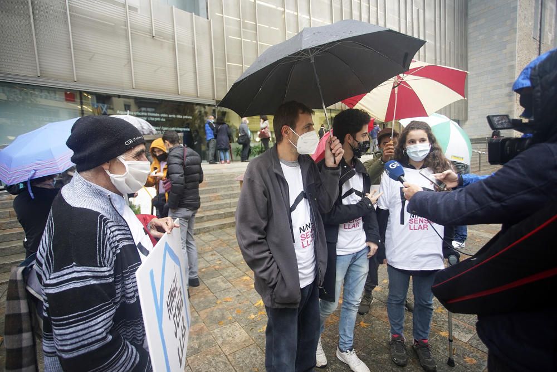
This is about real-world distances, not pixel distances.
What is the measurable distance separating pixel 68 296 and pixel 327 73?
2.18 m

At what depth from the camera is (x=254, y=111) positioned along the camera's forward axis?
7.69 feet

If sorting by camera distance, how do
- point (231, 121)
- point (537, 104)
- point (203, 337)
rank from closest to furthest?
point (537, 104)
point (203, 337)
point (231, 121)

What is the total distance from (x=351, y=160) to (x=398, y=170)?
0.52 metres

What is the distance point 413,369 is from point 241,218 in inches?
78.7

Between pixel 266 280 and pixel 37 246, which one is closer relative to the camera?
pixel 266 280

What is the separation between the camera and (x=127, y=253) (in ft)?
4.41

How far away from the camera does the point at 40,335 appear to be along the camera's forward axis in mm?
1313

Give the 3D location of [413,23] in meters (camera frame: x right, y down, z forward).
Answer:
(10.60, -12.77, 22.00)

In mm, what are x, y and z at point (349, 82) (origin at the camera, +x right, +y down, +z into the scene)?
(604, -881, 2383)

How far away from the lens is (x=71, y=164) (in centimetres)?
270

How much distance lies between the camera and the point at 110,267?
123 cm

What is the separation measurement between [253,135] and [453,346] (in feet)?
46.3

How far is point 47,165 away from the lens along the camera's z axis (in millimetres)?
2664

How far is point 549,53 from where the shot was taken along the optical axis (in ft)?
3.16

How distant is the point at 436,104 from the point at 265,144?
10.1 m

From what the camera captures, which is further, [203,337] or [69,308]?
[203,337]

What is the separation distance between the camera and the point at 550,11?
27.1m

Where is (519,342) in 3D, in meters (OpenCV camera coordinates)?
(0.86, 0.55, 0.99)

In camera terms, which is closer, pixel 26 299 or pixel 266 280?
pixel 26 299

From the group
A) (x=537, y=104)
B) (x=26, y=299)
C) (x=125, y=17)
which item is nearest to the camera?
(x=537, y=104)

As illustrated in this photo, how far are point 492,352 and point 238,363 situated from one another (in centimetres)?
213

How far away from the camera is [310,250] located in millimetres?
1994
